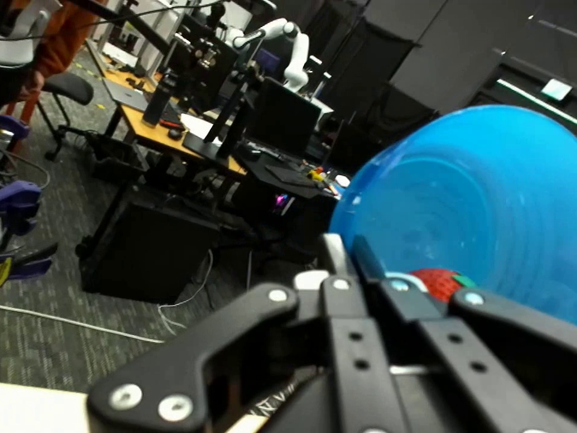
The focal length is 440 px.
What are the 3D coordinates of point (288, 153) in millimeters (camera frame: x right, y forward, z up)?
(0, 2998, 432)

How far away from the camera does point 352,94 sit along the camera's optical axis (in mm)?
4648

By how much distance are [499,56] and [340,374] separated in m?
5.629

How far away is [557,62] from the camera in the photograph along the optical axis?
473.5cm

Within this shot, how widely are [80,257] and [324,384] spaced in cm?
224.8

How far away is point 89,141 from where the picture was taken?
3072 millimetres

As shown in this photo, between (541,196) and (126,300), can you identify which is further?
(126,300)

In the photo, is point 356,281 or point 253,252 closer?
point 356,281

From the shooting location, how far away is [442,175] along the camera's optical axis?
20.1 centimetres

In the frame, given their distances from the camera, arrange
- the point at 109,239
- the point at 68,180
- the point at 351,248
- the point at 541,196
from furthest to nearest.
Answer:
the point at 68,180 → the point at 109,239 → the point at 541,196 → the point at 351,248

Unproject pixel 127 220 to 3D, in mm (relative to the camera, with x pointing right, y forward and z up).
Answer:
(-680, 1830, -16)

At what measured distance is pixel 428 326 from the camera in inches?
3.99

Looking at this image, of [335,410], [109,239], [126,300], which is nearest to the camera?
[335,410]

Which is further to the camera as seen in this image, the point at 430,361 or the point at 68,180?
the point at 68,180

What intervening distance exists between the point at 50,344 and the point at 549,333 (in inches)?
72.25

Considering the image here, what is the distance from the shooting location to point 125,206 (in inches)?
72.74

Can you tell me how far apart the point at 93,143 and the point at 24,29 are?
214.1 centimetres

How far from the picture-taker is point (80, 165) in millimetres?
2959

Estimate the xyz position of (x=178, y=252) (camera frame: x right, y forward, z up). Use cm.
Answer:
(-50.9, 200.8, -16.7)

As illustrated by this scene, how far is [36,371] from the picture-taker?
1.493m

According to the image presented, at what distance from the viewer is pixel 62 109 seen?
339.3 centimetres

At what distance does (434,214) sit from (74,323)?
6.107 ft

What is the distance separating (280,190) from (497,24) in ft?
12.826
